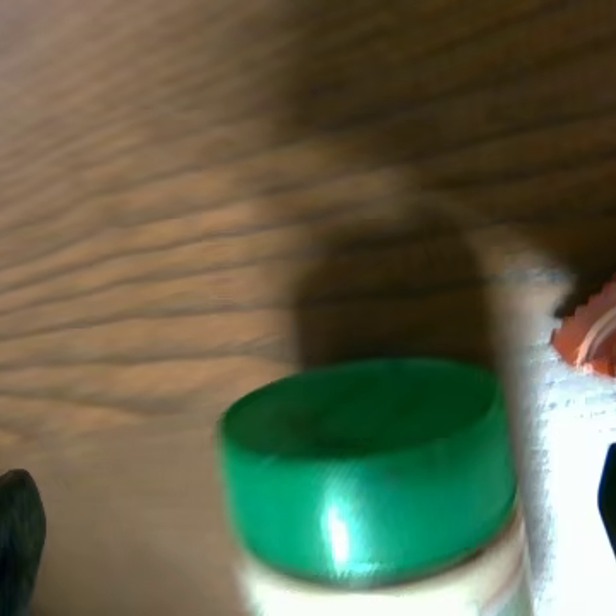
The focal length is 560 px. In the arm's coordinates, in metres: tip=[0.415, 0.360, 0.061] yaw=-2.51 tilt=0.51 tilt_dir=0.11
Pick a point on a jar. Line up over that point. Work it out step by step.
Jar: pixel (370, 478)
Spot straight below the gripper: (318, 495)
Error right in the picture ~ 0.008 m
Error up in the picture ~ 0.004 m
Picture right, in the arm's axes = (cos(yaw), sin(yaw)) = (cos(-2.51), sin(-2.51)) = (-0.807, -0.590)
Picture up, in the arm's axes = (-sin(yaw), cos(yaw)) = (0.590, -0.807)
Move = error right * picture right + error up * picture up = 0.008 * (-0.807, -0.590) + 0.004 * (0.590, -0.807) = (-0.004, -0.008) m
New position = tip + move = (0.415, 0.360) + (-0.004, -0.008) = (0.411, 0.352) m
Length of the move = sqrt((-0.004)**2 + (-0.008)**2) = 0.009 m
Lined up before the move (within 0.02 m)? 0.009 < 0.02, so yes
